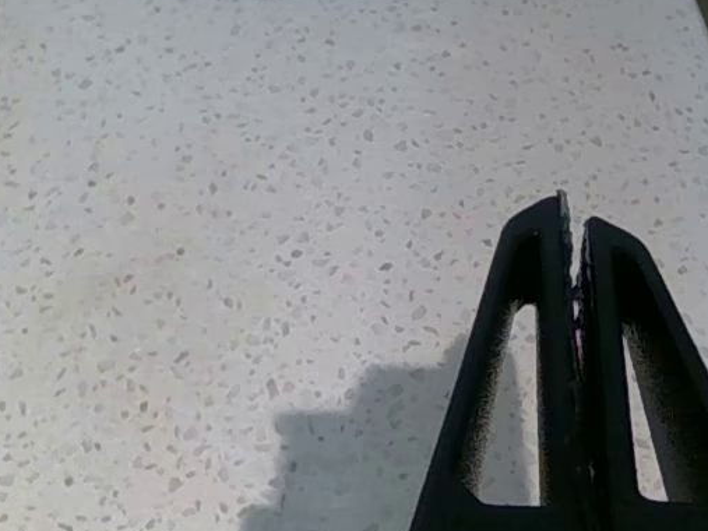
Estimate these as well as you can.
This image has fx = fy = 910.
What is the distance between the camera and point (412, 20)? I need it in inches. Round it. Point (412, 20) sits 14 in from the camera.
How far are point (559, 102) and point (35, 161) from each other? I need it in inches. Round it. Point (559, 102) and point (35, 161) are 7 in apart.
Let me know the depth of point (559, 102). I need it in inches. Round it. Point (559, 102) has a depth from the camera of 13 in.
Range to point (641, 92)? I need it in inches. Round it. The depth of point (641, 92) is 13 in.
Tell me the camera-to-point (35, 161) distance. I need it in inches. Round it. From the lens, point (35, 161) is about 13 in away.
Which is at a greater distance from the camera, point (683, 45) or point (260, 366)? Between point (683, 45) and point (260, 366), the object deeper in the scene is point (683, 45).
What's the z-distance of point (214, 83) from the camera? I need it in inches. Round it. From where the picture was taken, point (214, 83) is about 13 in away.
